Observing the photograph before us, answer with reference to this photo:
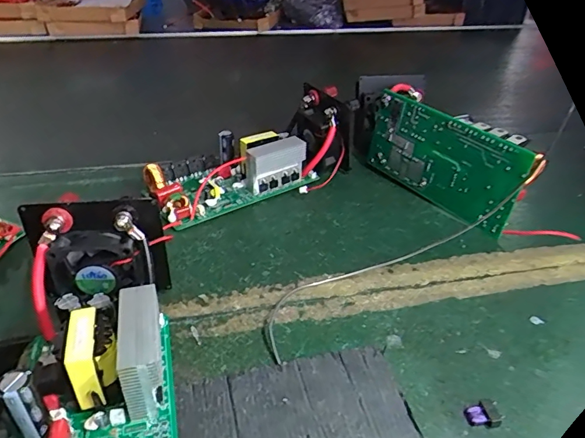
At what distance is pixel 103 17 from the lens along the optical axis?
1.206 meters

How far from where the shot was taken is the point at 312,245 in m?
0.447

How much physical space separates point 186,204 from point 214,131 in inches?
36.40

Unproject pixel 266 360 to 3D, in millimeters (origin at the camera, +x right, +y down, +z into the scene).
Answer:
(-19, 102, 331)

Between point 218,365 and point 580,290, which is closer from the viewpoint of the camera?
point 218,365

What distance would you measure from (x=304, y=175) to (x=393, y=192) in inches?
4.25

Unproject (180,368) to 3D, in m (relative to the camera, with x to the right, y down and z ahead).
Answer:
(-0.079, 0.106, 0.325)

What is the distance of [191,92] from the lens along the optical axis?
134.8cm

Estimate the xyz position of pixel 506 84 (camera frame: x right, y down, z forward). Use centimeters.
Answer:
(44.4, -28.0, 95.2)

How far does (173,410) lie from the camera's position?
294 mm

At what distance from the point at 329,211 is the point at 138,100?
1075mm

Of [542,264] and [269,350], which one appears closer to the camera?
[269,350]

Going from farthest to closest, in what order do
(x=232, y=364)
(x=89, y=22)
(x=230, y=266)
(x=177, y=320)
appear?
1. (x=89, y=22)
2. (x=230, y=266)
3. (x=177, y=320)
4. (x=232, y=364)

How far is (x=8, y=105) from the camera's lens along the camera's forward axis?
130.8 cm

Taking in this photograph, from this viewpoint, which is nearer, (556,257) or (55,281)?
(55,281)

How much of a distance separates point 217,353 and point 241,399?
0.047 meters

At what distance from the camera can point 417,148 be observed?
50.6cm

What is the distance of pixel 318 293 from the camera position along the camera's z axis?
0.390 meters

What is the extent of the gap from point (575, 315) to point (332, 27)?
1152 mm

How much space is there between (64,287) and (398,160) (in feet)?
1.208

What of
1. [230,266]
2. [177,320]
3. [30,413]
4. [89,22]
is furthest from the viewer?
[89,22]

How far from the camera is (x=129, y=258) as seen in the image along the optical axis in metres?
0.338

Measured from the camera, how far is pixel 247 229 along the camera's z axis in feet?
1.540
